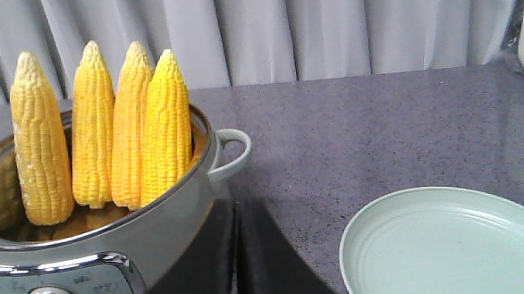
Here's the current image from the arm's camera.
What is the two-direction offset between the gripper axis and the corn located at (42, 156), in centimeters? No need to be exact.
left by 19, down by 12

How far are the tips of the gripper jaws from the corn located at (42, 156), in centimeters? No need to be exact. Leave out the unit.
37

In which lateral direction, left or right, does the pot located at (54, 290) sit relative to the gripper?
left

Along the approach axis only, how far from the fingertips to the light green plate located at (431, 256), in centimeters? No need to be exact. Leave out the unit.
24

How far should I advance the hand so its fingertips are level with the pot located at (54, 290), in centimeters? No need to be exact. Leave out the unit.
16

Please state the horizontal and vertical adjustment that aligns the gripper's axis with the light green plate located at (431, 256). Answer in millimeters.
right by 181, down by 194

